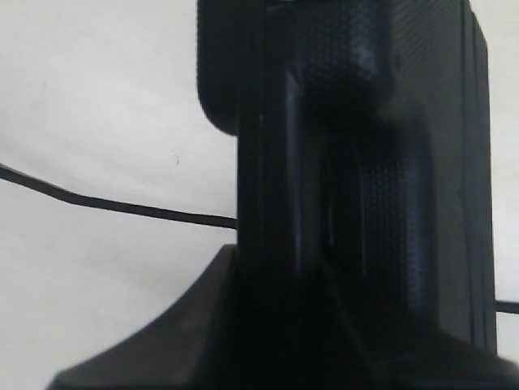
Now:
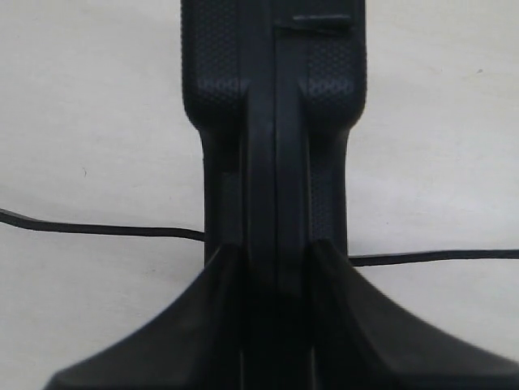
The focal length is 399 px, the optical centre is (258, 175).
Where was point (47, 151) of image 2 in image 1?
[139, 132]
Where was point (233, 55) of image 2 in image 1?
moved
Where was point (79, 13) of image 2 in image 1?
out of view
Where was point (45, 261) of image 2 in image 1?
[120, 257]
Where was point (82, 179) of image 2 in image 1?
[174, 170]
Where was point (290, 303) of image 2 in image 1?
moved
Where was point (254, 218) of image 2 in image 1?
moved
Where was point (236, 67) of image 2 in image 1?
moved
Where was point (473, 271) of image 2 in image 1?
out of view
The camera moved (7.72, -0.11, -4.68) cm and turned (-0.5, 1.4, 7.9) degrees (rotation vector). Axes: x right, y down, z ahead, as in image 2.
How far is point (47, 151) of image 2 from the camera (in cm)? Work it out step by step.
Same point in image 1: (139, 132)
Lens distortion: small
Without the rotation = (139, 132) rotated by (0.5, -1.4, -7.9) degrees = (123, 146)
Parallax in x = 123 − 47 = 76 px
Pixels from centre = 123 − 258 = -135 px
Depth = (focal length × move right − pixels from centre × move ahead) / parallax = (399 × 7.72 − (-135) × (-4.68)) / 76 = (3080.28 − 631.8) / 76 = 2448.48 / 76 = 32.2 cm
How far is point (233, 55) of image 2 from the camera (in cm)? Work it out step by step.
Same point in image 1: it moved, so can't triangulate
Estimated depth ≈ 11.5 cm
